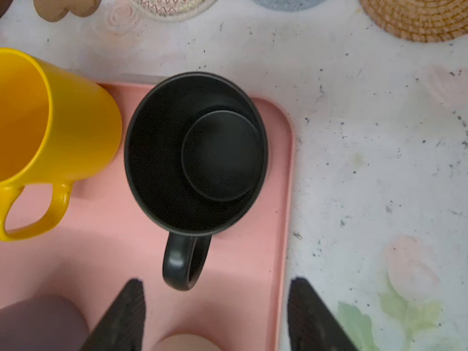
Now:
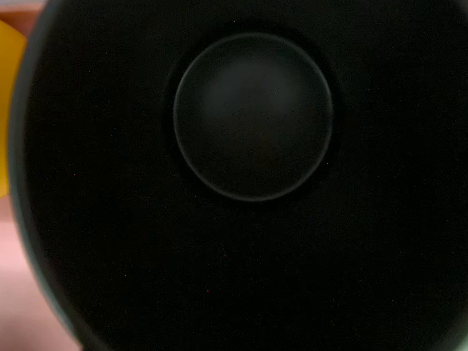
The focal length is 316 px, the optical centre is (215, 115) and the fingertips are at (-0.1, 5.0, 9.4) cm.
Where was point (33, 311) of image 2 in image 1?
[81, 256]
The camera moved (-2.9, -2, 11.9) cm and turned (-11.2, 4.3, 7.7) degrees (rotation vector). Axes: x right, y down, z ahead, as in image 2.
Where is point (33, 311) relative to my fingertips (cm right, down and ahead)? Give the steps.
Match in image 1: (81, 256)
Lens distortion: small
With the camera's turn undone = (81, 256) rotated by (11.2, -4.3, -7.7) degrees = (78, 208)
Disparity in y = 208 − 311 = -103 px
Pixels from centre = 208 − 115 = 93 px
Depth = (focal length × move down − pixels from centre × move ahead) / disparity = (316 × (-2) − 93 × 11.9) / (-103) = (-632 − 1106.7) / (-103) = -1738.7 / (-103) = 16.9 cm
Right of the camera ≈ -9.8 cm
Down from the camera ≈ 9.8 cm
Offset = (right, down, depth) − fingertips = (-9.8, 9.8, 16.9) − (-0.1, 5.0, 9.4) = (-9.7, 4.8, 7.5) cm
Would closing now pinch that exact spot? no
